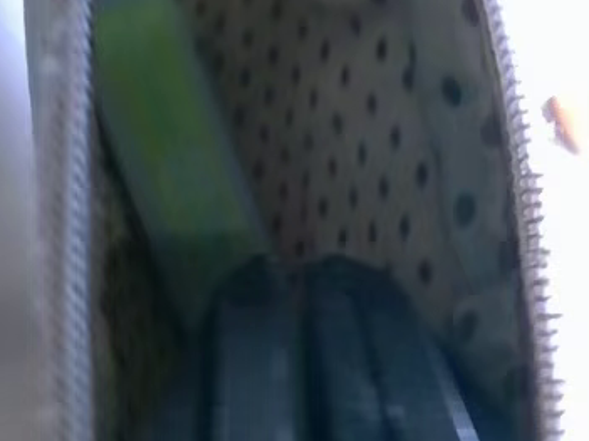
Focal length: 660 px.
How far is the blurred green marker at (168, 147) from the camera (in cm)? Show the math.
Real span ~ 1.9 cm
Endpoints: (118, 166), (224, 127)
Span in pixels = sqrt((224 - 118)**2 + (166 - 127)**2) = 113 px
Distance from the camera = focal length * real span / span in pixels = 660 * 1.9 / 113 = 11.1 cm
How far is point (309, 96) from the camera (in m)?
0.114
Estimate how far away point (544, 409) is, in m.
0.065
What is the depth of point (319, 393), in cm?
6.3
